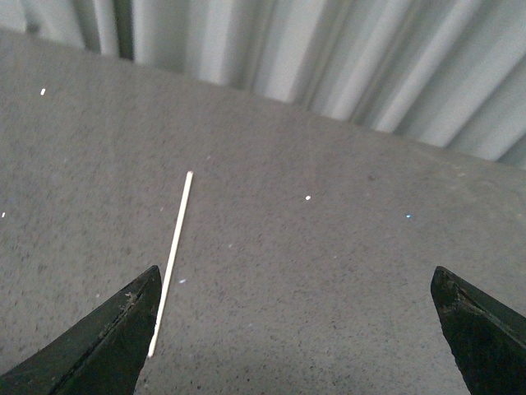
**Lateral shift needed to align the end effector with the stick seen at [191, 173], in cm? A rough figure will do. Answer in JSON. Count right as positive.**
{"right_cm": -11}

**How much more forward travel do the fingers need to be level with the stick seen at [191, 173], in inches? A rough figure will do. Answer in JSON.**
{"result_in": 13}

